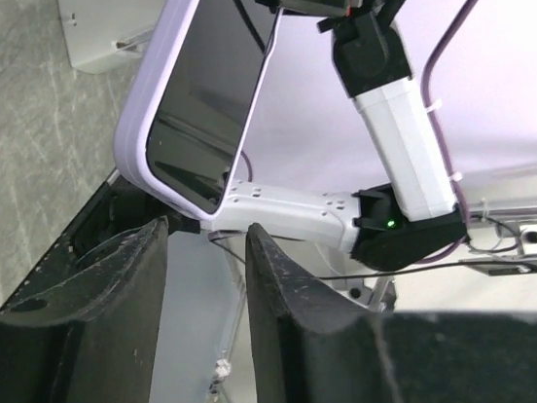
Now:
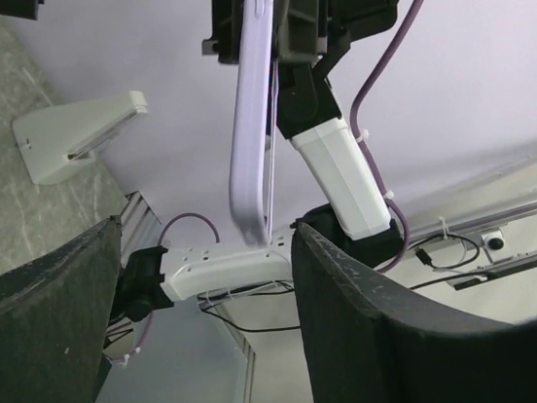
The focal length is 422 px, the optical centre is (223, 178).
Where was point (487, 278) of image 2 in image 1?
[529, 271]
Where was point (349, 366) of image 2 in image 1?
on the gripper
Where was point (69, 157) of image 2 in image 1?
[118, 45]
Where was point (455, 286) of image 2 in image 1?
[490, 272]
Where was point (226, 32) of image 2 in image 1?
moved
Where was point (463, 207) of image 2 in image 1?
[503, 194]
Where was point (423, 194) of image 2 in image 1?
[468, 171]
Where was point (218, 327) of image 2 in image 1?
[221, 260]
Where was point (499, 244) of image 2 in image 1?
out of view
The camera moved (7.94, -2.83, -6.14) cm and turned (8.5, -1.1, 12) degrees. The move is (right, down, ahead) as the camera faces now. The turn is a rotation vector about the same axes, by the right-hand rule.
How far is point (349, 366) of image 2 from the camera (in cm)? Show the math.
Match in image 1: it moves with the camera, so can't triangulate
Estimated depth ≈ 7.9 cm
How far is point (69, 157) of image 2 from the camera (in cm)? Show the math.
Match in image 1: (118, 45)
Lens distortion: small
Corrected for the turn = (118, 45) rotated by (-8.5, 1.1, -12) degrees = (112, 134)
Disparity in x = 112 − 69 = 43 px
Pixels from centre = 112 − 223 = -111 px
Depth = (focal length × move right − pixels from centre × move ahead) ÷ disparity = (422 × 7.94 − (-111) × (-6.14)) ÷ 43 = (3350.68 − 681.54) ÷ 43 = 2669.14 ÷ 43 = 62.1 cm
